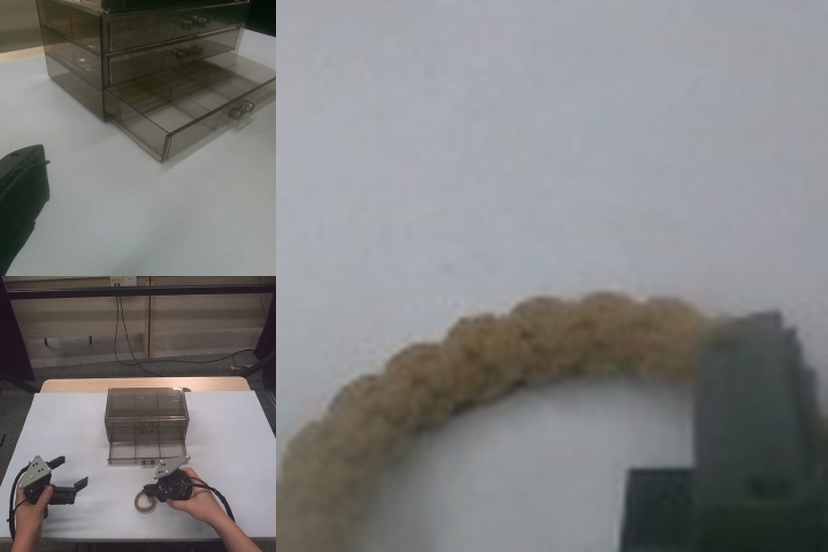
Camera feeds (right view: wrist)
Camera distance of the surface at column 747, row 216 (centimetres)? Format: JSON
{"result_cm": 13.2}
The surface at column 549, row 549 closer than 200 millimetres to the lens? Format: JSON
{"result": true}
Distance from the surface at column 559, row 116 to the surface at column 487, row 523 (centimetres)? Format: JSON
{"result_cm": 5.4}
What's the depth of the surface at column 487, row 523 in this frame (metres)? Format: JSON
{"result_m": 0.119}
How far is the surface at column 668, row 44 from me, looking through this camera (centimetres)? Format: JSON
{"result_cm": 14.9}
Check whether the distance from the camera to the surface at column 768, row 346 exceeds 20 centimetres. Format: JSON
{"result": false}
